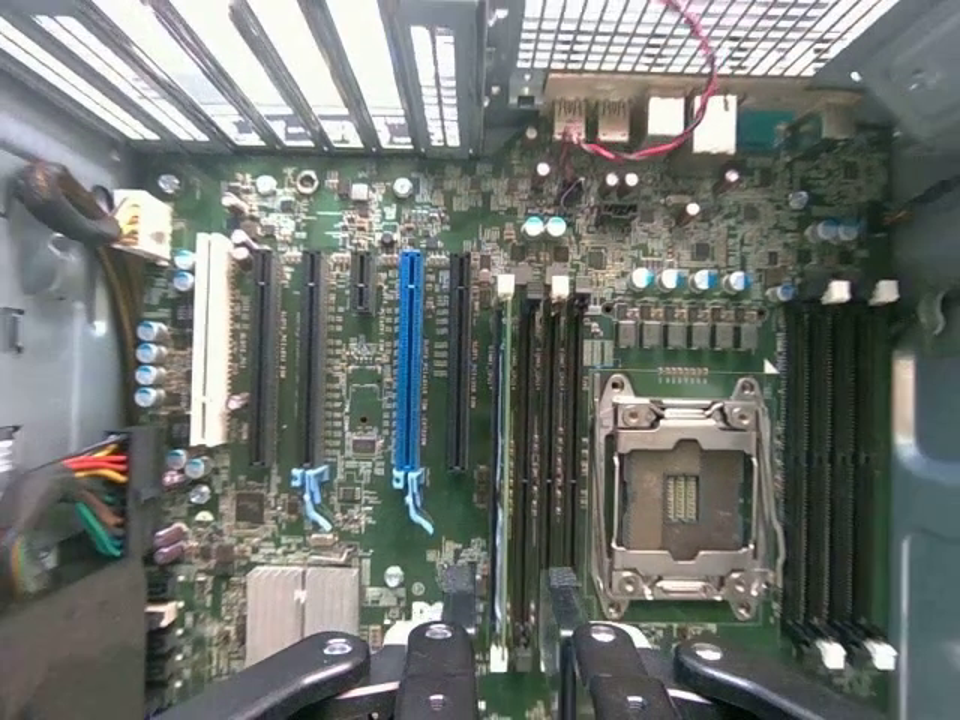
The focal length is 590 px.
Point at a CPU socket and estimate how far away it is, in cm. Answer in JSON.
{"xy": [684, 521], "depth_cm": 24.9}
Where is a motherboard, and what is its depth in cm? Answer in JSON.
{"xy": [425, 375], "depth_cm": 25.2}
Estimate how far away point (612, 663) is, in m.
0.096
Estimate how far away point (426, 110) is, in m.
0.208
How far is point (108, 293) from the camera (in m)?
0.241
